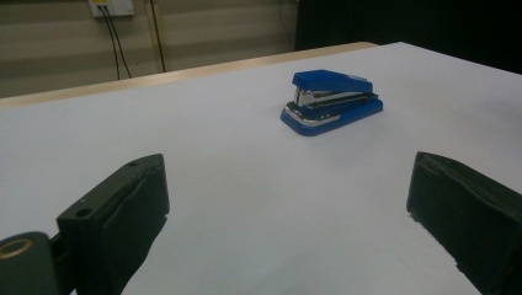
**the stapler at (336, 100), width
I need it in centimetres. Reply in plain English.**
6.6 centimetres or so.

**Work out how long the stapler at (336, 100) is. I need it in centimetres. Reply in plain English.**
I'd guess 11.5 centimetres.

